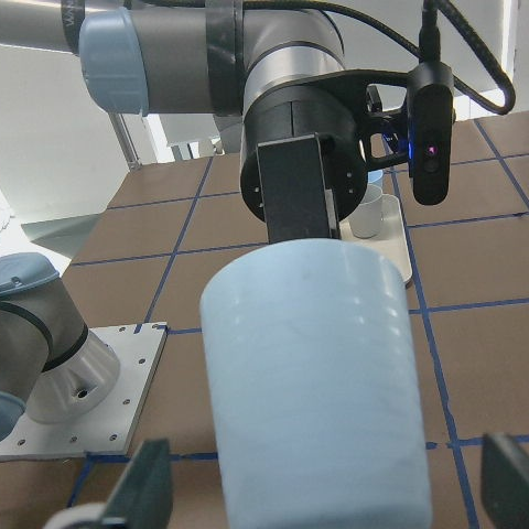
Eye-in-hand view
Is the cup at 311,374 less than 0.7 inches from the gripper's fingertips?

No

